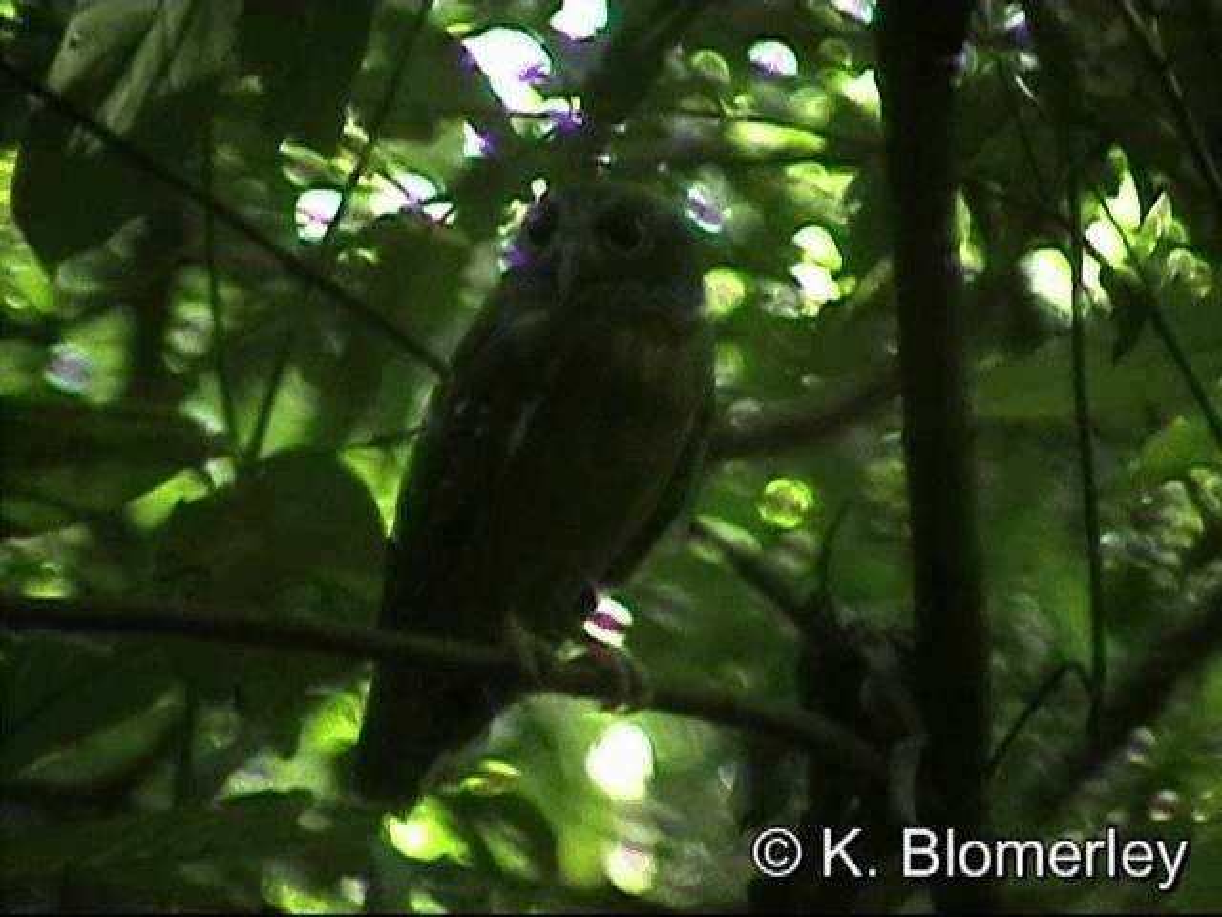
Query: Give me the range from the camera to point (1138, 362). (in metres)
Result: Around 1.37 m.
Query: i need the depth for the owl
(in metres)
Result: Around 1.52 m.
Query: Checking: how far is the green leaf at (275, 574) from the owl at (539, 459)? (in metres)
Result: Around 0.23 m.
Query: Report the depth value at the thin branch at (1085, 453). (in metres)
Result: Around 1.36 m.
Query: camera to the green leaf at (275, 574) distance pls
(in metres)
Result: Around 1.31 m.
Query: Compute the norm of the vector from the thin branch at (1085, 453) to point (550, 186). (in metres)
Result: Around 0.22 m.
